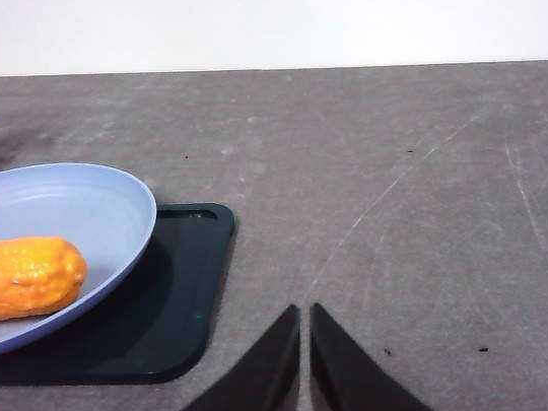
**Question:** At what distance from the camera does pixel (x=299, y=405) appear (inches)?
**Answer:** Around 9.0 inches.

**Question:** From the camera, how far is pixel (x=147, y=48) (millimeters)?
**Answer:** It's 702 millimeters away.

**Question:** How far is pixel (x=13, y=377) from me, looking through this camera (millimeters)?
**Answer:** Around 251 millimeters.

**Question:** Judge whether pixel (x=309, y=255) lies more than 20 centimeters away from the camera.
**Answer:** yes

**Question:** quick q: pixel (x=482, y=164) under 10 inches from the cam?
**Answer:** no

